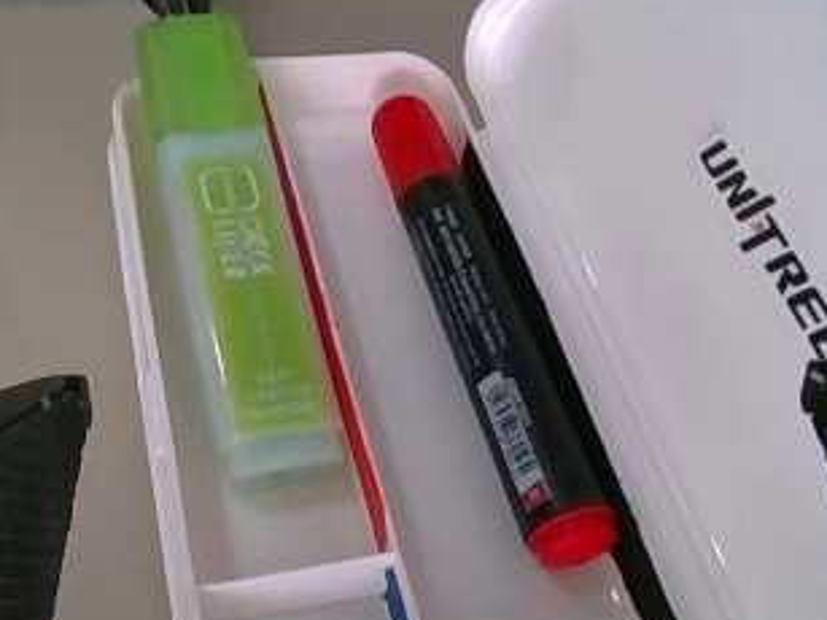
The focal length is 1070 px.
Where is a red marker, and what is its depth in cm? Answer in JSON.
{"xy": [567, 524], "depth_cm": 19.9}
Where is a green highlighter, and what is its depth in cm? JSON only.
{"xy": [243, 289], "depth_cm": 22.0}
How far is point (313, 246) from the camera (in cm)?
25.2
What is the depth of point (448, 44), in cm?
30.9
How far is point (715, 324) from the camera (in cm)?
20.6
